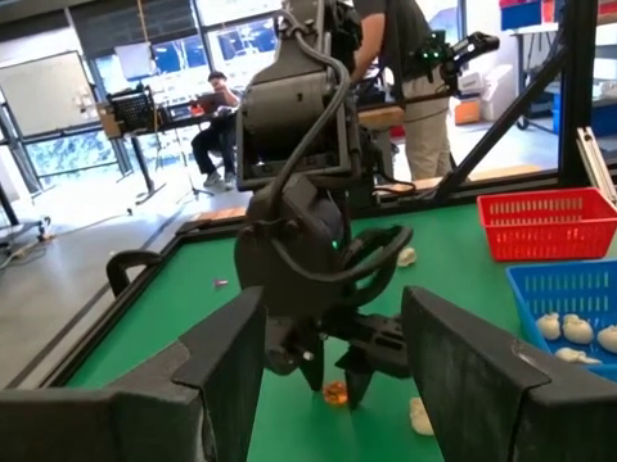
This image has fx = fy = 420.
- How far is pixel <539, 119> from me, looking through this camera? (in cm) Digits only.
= 360.4
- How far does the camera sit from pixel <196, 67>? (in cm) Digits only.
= 373.7
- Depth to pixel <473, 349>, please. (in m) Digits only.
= 0.071
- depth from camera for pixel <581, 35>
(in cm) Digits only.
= 61.6
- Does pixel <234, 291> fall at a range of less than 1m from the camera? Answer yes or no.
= yes
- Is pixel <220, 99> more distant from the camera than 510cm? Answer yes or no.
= no
